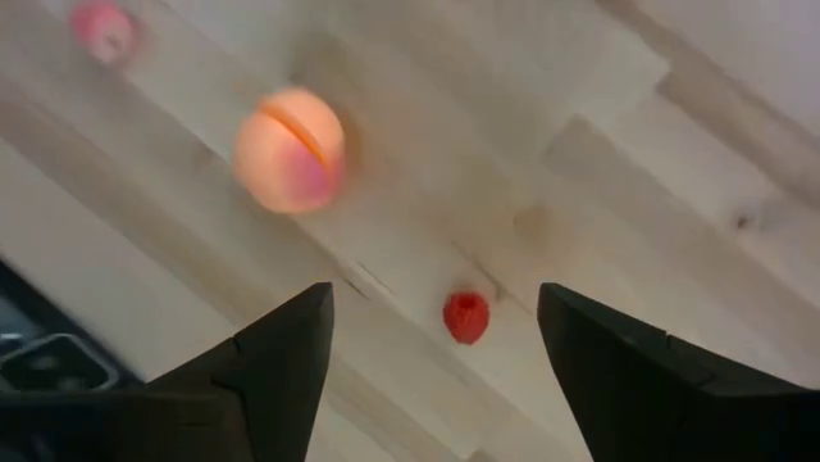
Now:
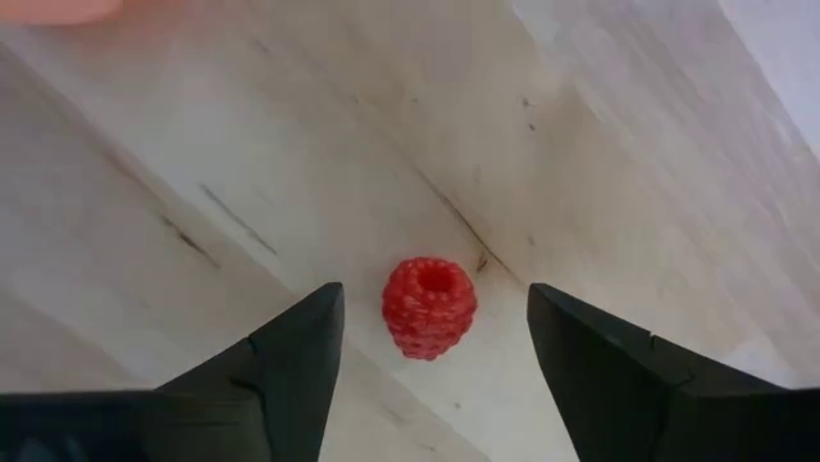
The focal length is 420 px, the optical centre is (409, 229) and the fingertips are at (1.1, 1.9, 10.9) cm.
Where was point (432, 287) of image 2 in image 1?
[464, 306]
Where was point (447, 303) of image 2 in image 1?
[471, 311]
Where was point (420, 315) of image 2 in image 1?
[460, 320]
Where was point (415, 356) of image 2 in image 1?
[462, 342]
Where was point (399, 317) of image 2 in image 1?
[450, 322]
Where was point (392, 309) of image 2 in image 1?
[447, 318]
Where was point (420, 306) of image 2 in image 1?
[459, 316]
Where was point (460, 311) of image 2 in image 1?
[478, 315]
